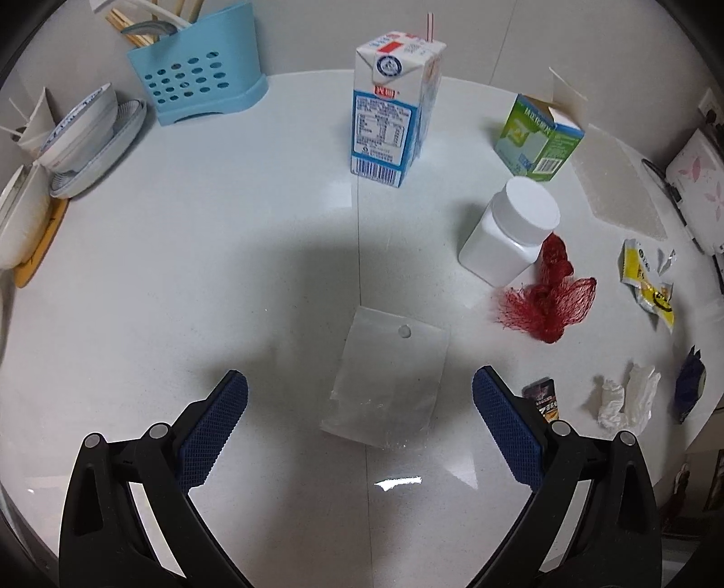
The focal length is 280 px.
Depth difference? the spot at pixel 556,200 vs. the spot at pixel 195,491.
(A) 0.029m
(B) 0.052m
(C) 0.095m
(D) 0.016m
C
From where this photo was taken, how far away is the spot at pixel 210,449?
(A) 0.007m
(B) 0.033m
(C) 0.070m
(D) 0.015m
C
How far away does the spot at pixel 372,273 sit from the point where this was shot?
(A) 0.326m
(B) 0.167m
B
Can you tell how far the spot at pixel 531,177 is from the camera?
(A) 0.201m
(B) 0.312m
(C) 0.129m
A
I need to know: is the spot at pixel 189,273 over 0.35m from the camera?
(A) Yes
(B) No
B
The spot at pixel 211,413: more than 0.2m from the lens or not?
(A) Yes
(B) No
B
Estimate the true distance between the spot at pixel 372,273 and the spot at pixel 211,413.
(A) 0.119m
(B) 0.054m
A
